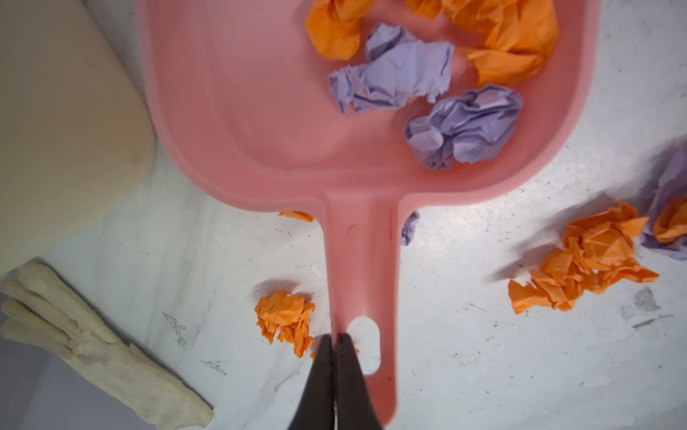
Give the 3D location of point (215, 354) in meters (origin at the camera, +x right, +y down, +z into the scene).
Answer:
(-0.121, 0.133, 0.243)

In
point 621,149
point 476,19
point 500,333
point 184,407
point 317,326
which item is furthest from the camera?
point 184,407

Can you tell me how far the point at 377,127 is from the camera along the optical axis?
0.118 metres

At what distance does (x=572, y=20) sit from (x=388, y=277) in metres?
0.094

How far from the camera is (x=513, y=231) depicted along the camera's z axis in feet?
0.447

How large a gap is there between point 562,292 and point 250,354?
9.58 inches

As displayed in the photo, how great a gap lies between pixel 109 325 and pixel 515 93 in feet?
1.251

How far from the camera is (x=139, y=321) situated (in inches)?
9.58

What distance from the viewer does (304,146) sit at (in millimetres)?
126

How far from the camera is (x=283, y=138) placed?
0.125 m

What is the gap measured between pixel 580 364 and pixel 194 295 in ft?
0.968

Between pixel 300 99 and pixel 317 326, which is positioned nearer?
pixel 300 99

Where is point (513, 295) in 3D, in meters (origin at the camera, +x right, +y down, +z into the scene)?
(0.102, 0.044, 0.139)

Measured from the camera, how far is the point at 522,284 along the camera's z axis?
149 millimetres

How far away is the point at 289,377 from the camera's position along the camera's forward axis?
0.775 feet

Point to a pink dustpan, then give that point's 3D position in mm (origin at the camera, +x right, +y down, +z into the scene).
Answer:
[283, 123], at (-27, -42, 124)

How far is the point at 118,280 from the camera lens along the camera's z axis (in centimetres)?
22.1

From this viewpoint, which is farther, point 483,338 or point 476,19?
point 483,338
